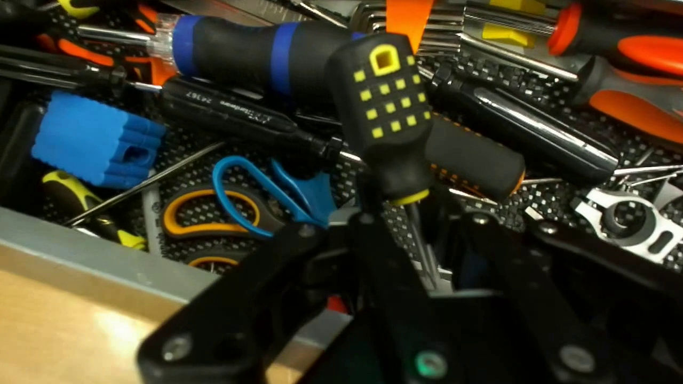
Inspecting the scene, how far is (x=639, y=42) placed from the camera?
0.20m

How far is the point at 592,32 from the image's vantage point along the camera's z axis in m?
0.20

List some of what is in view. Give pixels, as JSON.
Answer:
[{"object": "blue block", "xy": [98, 139]}, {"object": "blue-banded driver", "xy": [256, 54]}, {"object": "screwdriver", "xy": [382, 90]}]

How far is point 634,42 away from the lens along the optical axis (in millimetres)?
202

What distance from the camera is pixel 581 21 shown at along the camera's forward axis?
205 mm
